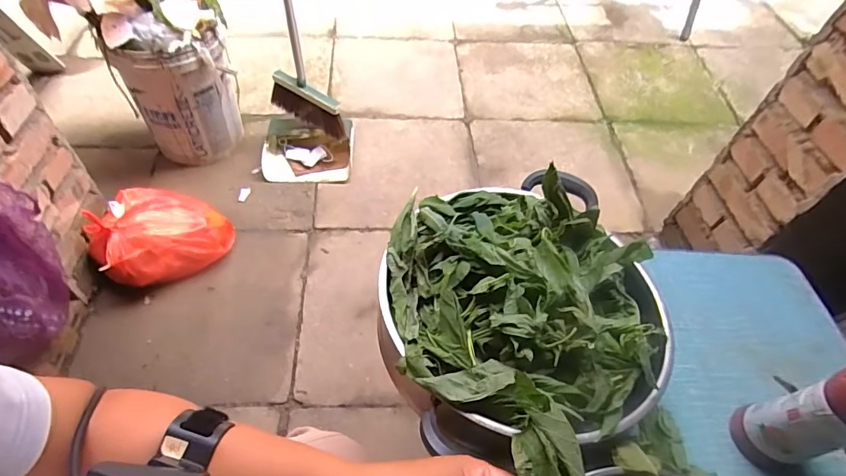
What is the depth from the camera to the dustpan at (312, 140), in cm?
139.7
